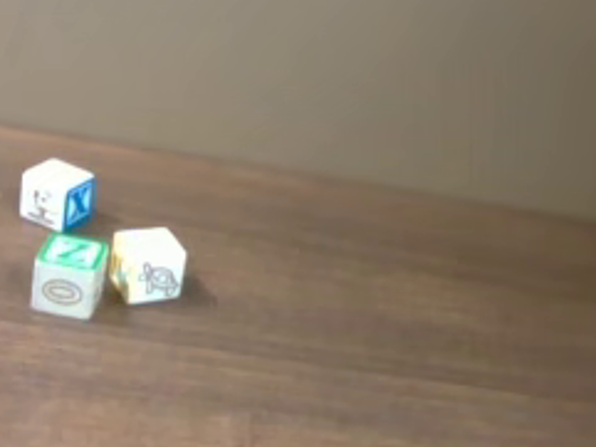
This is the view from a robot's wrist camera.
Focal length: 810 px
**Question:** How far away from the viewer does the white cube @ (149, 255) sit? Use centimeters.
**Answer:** 42.8

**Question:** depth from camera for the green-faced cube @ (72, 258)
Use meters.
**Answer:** 0.403

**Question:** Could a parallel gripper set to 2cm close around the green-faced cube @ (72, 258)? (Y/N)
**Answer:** N

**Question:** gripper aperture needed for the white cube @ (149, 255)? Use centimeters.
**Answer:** 3.7

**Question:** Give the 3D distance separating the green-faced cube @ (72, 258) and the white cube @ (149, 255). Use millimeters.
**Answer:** 40

